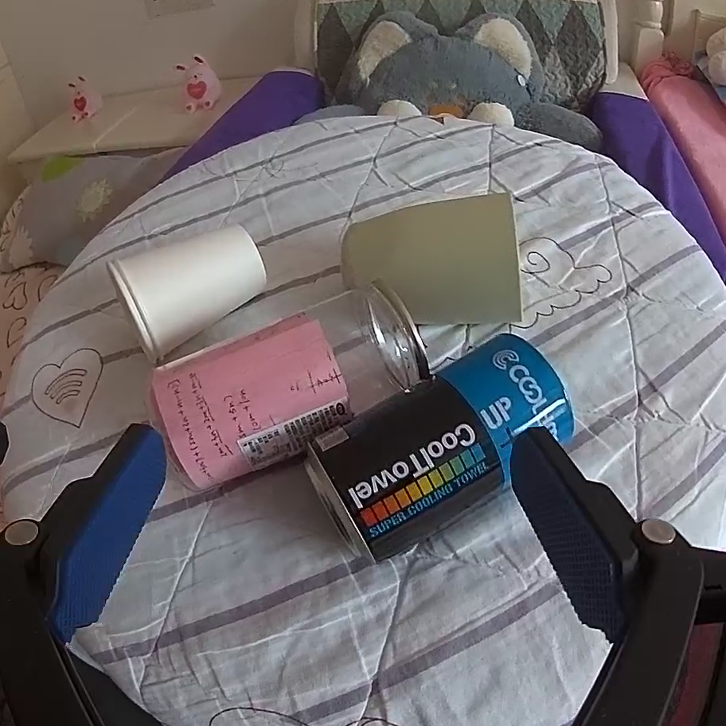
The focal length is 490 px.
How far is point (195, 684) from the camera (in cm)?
17.1
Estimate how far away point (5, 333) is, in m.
1.025
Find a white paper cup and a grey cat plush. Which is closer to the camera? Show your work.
White paper cup: at (173, 290), depth ≈ 28.8 cm
Grey cat plush: at (483, 74), depth ≈ 86.2 cm
Compare the depths: 28.8 < 86.2
Closer: white paper cup
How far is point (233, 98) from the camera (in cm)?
128.3
